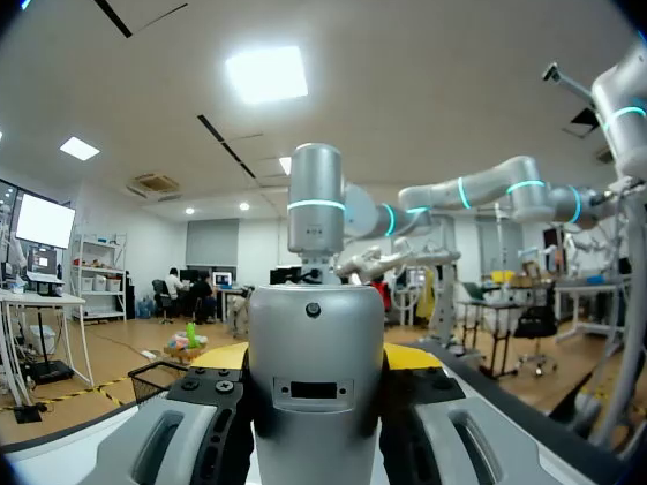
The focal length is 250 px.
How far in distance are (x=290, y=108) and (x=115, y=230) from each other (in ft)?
13.71

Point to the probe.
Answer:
(315, 336)

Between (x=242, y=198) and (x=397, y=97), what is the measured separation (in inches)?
131.52

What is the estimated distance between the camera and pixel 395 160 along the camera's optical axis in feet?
10.69

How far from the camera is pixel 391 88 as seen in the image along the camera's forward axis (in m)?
1.85

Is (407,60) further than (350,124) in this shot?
No

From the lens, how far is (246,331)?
3512mm

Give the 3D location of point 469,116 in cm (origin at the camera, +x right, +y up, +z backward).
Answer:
(162.2, 138.5, -208.1)

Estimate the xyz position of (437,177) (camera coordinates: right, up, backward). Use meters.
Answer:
(1.919, 1.082, -3.690)

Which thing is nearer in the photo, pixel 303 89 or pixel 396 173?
pixel 303 89

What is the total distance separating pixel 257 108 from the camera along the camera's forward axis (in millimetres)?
2123

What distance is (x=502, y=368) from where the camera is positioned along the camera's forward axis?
5.182 feet

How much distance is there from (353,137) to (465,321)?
2.47m

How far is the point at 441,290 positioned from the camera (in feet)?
7.04

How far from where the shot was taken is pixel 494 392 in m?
0.32

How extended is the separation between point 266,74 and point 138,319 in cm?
480.0

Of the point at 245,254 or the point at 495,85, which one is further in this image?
the point at 245,254

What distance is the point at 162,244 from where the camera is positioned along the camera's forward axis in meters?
4.74
